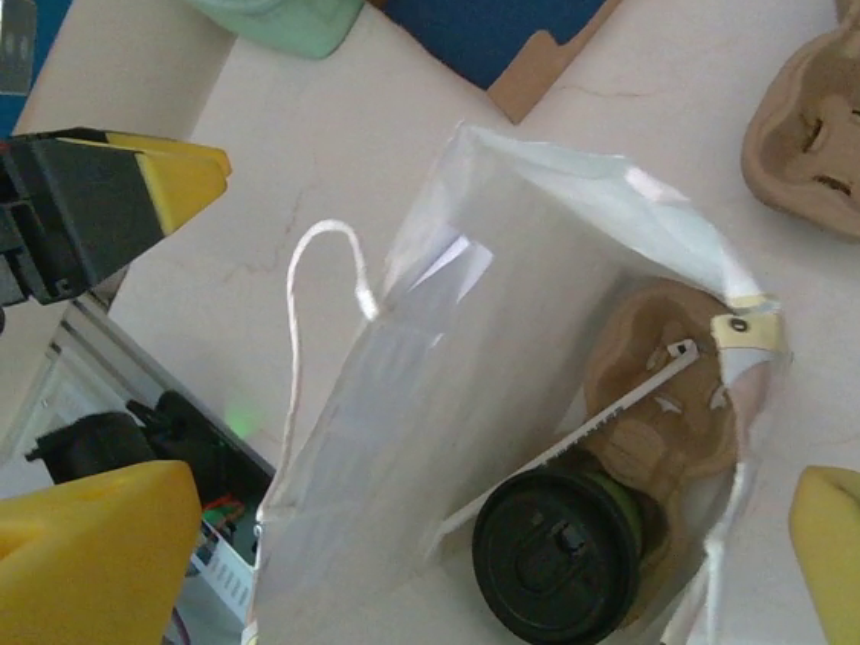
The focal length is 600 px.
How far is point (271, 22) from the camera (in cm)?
55.2
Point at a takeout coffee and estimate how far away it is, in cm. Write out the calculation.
Pixel: (558, 557)
Edge pixels: (472, 547), (642, 547)
Apparent size = 642 − 472 = 170 px
True size ≈ 8.8 cm
Depth = focal length × true size / apparent size = 600 × 8.8 / 170 = 31.1 cm
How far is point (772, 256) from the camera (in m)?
0.394
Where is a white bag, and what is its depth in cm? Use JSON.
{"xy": [459, 355], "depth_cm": 26.7}
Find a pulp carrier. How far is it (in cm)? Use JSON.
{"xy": [657, 370], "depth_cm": 40.0}
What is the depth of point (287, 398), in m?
0.548
